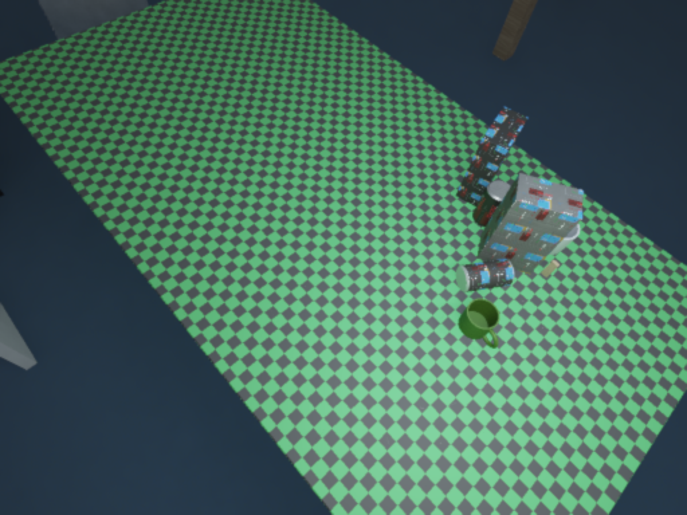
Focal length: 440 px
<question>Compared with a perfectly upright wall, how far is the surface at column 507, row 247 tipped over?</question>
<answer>roughly 0 deg</answer>
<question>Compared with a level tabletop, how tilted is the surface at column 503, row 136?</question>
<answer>roughly 1 deg</answer>
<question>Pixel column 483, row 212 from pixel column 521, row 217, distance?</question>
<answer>roughly 7.1in</answer>
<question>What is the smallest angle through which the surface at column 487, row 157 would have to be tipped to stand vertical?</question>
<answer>roughly 0 deg</answer>
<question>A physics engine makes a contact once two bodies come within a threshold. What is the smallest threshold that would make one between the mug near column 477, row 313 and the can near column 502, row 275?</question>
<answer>roughly 1.4in</answer>
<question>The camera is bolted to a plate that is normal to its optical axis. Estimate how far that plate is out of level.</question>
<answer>roughly 31 deg</answer>
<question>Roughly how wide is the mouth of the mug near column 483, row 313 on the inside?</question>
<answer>roughly 2.6in</answer>
